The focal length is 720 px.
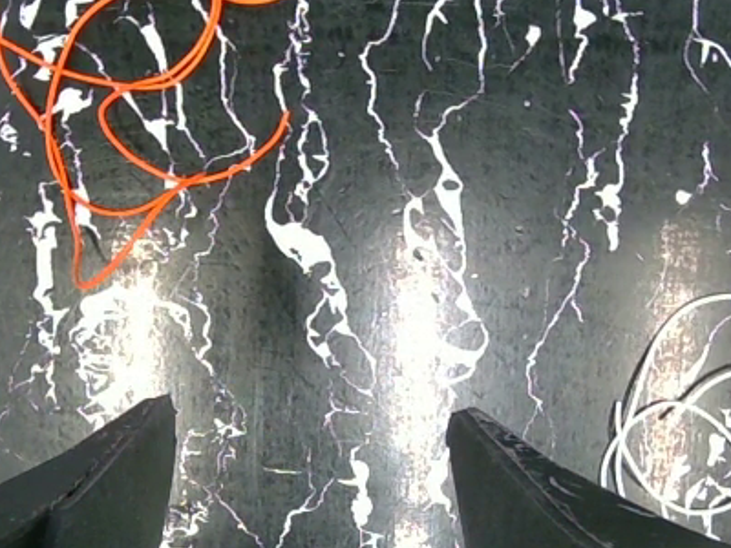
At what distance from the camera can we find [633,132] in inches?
11.70

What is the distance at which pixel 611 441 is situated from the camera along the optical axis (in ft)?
1.009

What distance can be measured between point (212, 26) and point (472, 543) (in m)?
0.216

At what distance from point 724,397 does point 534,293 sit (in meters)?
0.098

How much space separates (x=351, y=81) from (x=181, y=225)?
0.086 meters

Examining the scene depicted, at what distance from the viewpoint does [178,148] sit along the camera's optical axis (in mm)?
276

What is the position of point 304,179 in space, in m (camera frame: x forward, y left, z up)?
(0.283, 0.024, 0.036)

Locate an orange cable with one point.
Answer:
[114,70]

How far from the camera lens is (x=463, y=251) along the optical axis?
293 millimetres

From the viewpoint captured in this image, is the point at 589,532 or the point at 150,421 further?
the point at 150,421

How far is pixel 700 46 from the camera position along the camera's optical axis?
298 millimetres

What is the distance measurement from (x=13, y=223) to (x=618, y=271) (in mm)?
244

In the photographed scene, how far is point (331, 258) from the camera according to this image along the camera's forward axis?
28.6 cm

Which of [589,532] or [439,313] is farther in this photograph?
[439,313]

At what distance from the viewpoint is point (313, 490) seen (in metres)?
0.294

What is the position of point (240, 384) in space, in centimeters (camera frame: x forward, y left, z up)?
(28.6, 5.1, -4.5)

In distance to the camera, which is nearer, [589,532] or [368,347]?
[589,532]

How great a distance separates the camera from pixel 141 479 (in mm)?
114

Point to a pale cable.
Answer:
(724, 417)
